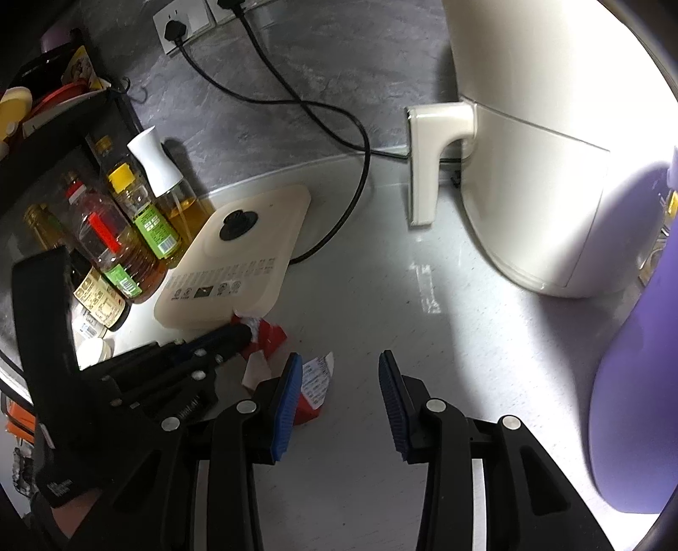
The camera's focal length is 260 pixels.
Input: What depth does the camera see the surface at (282, 228) at?
Output: 11.0 inches
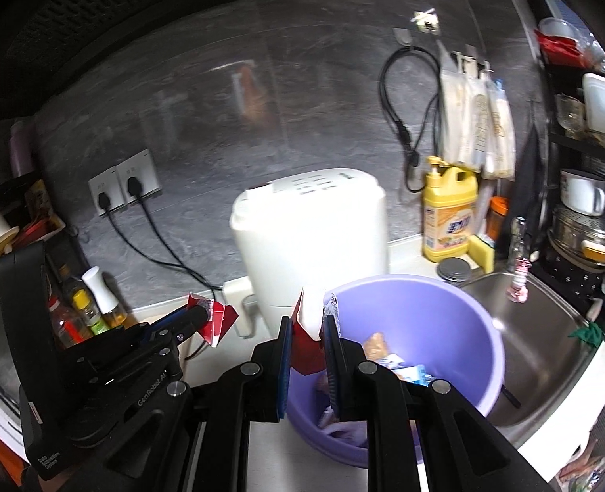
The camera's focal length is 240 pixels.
Input: What depth does the camera see the yellow detergent bottle at (448, 214) at?
Output: 18.0 inches
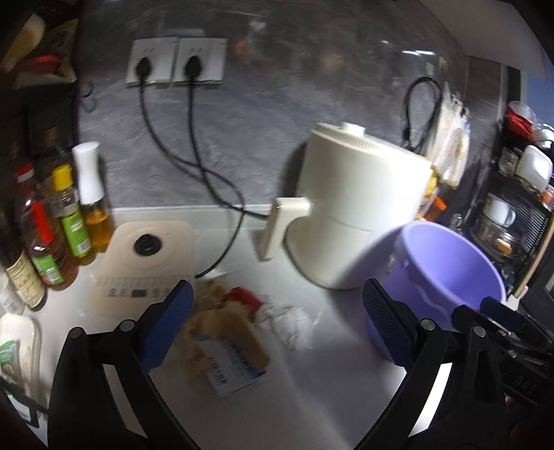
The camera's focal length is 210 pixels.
Input: What depth does the camera see the surface at (204, 351) at?
Output: 8.1 inches
